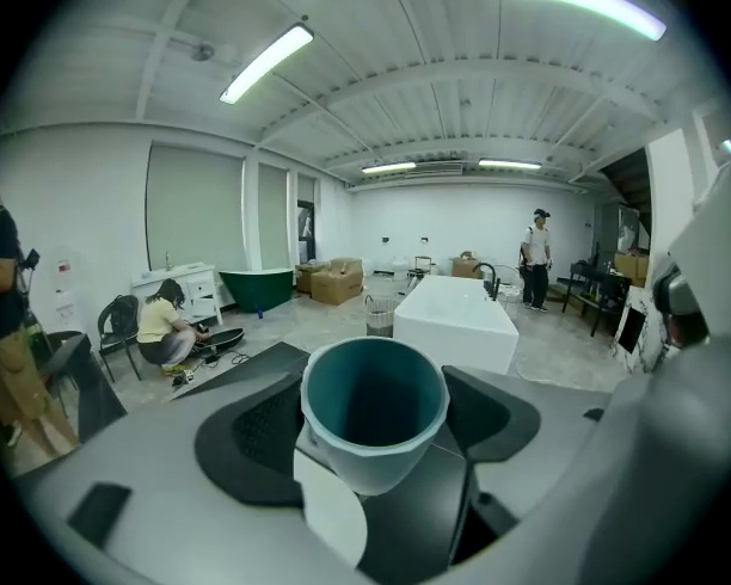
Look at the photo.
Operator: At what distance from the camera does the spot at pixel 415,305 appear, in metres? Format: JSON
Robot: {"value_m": 1.269}
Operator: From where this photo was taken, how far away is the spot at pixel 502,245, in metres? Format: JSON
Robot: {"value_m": 3.724}
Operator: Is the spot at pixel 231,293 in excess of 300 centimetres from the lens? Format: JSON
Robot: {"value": false}
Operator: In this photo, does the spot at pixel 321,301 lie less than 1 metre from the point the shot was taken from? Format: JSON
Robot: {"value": false}
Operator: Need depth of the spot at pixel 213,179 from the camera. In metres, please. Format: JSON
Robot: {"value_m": 1.988}
